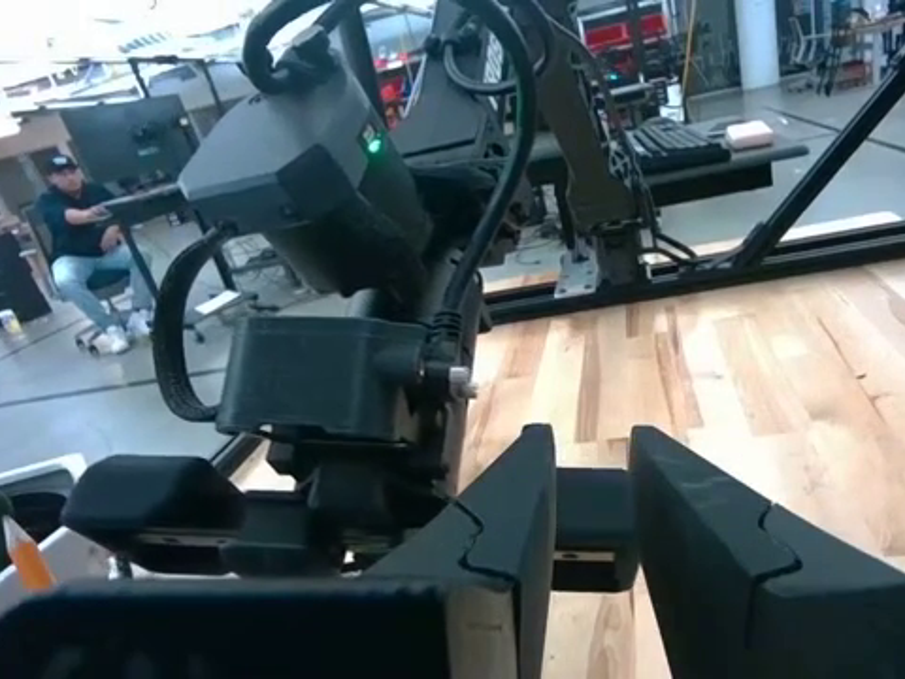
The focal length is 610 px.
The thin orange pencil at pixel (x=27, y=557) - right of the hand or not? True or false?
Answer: false
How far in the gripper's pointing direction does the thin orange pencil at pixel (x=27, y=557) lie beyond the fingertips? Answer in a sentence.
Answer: Moving straight along its axis, the tool tip reaches the level of the thin orange pencil at pixel (x=27, y=557) after 97 mm.
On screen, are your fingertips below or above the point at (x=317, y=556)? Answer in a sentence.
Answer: In the image, the fingertips are above the point at (x=317, y=556).
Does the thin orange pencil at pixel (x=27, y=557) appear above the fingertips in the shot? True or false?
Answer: False.
